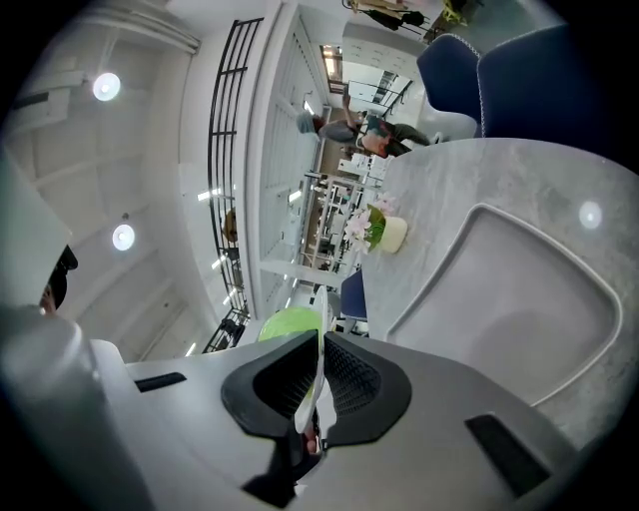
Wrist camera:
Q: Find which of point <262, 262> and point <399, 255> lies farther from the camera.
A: Point <262, 262>.
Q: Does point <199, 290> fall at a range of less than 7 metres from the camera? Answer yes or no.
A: Yes.
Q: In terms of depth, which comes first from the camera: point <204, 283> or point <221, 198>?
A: Point <221, 198>.
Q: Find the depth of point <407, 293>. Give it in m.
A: Around 0.37 metres.
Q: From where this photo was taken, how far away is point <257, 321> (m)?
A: Around 4.46 metres.
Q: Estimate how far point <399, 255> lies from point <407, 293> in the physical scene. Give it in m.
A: Around 0.15 metres.
